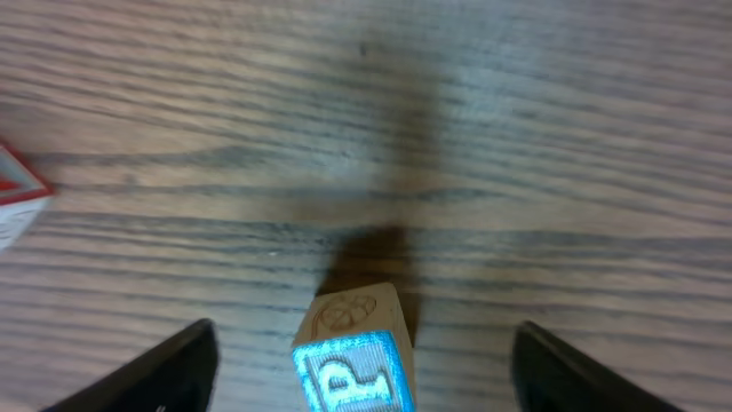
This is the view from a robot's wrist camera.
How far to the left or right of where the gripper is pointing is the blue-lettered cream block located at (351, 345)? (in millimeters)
3 mm to the left
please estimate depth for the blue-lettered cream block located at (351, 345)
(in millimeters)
98 mm
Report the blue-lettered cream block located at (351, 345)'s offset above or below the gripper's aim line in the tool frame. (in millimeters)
3 mm down
